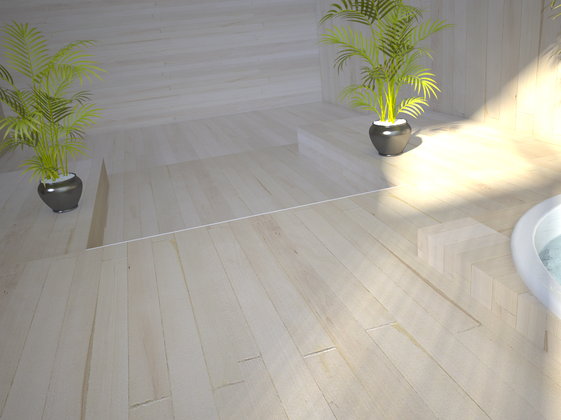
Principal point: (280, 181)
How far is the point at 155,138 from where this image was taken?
620cm

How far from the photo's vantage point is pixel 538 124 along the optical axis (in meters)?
3.63

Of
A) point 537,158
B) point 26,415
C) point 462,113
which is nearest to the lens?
point 26,415

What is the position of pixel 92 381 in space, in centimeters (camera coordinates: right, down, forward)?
(-58, 62, 148)

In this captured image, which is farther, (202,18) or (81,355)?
(202,18)

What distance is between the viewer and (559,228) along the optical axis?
2053 mm

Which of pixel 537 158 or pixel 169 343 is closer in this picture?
pixel 169 343

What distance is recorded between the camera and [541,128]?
11.9ft

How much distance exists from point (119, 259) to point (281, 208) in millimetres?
1402

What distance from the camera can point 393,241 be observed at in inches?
86.2

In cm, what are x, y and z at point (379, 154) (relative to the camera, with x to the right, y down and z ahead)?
(72, -19, 353)

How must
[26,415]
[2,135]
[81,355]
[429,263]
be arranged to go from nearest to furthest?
[26,415] < [81,355] < [429,263] < [2,135]

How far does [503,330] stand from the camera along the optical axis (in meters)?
1.53

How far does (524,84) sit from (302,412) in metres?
3.30

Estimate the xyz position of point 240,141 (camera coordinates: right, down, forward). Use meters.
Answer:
(-0.46, -0.45, 5.56)

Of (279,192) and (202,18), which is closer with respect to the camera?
(279,192)

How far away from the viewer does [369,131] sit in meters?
3.50

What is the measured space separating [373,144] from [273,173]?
1.08 metres

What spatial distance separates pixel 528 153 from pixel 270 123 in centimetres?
367

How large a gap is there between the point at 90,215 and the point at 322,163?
207cm

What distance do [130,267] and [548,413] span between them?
5.52 ft

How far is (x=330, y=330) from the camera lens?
162cm

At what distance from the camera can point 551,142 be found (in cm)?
343
